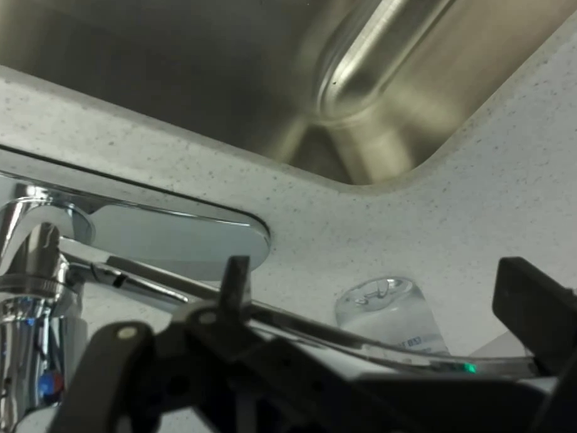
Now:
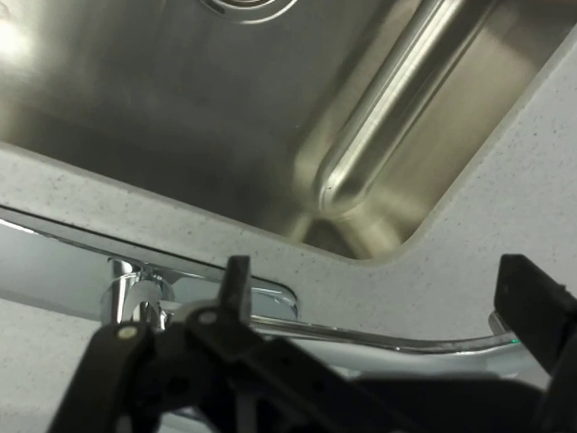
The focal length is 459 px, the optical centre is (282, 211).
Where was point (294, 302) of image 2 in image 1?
[265, 234]
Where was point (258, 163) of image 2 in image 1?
[241, 44]
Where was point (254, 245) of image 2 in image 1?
[206, 164]
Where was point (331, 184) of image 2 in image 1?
[337, 78]
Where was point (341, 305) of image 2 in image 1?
[327, 239]
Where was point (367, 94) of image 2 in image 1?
out of view
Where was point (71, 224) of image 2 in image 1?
out of view
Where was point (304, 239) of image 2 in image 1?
[294, 154]
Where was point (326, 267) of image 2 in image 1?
[308, 194]
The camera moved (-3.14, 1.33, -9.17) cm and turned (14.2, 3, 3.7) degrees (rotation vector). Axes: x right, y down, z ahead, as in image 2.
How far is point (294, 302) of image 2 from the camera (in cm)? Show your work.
In image 1: (265, 234)
Lens distortion: small
With the camera's turn undone = (265, 234) rotated by (-14.2, -3, -3.7) degrees = (245, 354)
Shift in y = 354 - 302 = 52 px
Pixels from centre = 354 - 211 = 143 px
Depth = (focal length * move down - pixels from centre * move ahead) / shift = (459 * 1.33 - 143 * (-9.17)) / 52 = (610.47 - (-1311.31)) / 52 = 1921.78 / 52 = 37.0 cm
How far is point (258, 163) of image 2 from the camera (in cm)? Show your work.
In image 1: (241, 44)
Lens distortion: small
With the camera's turn undone = (241, 44) rotated by (-14.2, -3, -3.7) degrees = (213, 167)
Shift in x = 213 - 258 = -45 px
Pixels from centre = 213 - 282 = -69 px
Depth = (focal length * move right - pixels from centre * move ahead) / shift = (459 * (-3.14) - (-69) * (-9.17)) / (-45) = (-1441.26 - 632.73) / (-45) = -2073.99 / (-45) = 46.1 cm
